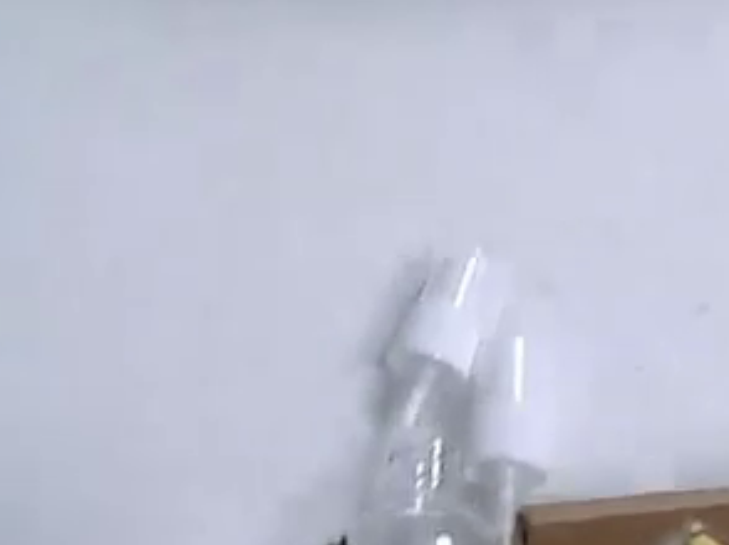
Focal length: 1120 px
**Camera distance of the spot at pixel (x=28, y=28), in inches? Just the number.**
15.7

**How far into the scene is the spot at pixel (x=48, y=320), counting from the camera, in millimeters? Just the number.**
335

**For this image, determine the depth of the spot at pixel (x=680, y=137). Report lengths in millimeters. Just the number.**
364

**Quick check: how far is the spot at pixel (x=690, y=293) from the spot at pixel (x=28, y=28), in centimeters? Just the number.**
24.0

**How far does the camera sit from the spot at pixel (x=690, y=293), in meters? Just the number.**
0.332

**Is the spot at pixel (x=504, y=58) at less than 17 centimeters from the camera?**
no

